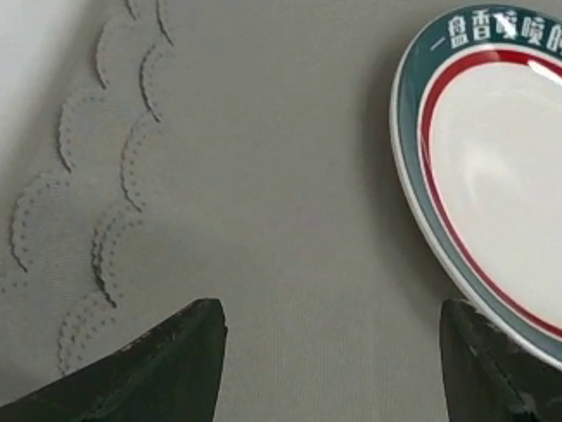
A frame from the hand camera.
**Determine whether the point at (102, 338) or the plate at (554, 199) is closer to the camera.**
the point at (102, 338)

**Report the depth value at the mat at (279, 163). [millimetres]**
Approximately 262 millimetres.

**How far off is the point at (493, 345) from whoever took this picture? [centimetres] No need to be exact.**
Roughly 11 centimetres from the viewpoint.

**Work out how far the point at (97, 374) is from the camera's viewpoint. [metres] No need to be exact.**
0.10 metres, roughly.

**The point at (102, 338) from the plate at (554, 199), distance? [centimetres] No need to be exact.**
Roughly 22 centimetres.

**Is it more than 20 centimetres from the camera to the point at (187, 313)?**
no

